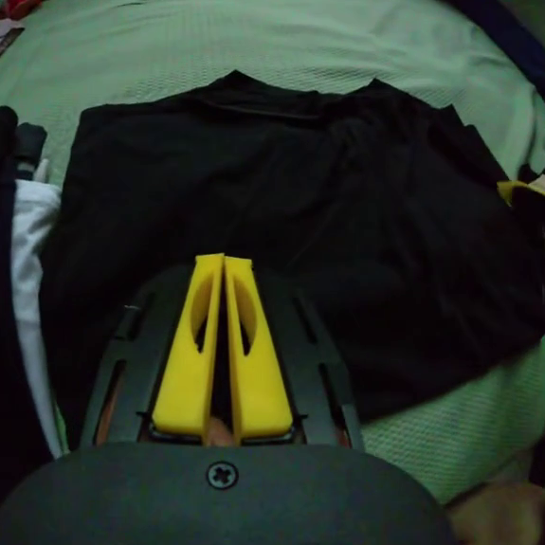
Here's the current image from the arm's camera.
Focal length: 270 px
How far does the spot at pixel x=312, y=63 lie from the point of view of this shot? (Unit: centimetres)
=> Roughly 30.7 cm from the viewpoint.
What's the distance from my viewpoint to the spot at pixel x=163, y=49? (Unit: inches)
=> The spot at pixel x=163, y=49 sits about 11.0 in away.
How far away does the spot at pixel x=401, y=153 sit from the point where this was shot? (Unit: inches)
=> Looks like 10.6 in.
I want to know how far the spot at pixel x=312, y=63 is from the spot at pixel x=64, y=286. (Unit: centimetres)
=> About 40.4 cm apart.
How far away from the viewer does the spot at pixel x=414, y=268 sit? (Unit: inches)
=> Depth: 9.5 in.
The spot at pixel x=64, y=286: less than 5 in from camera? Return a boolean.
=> False
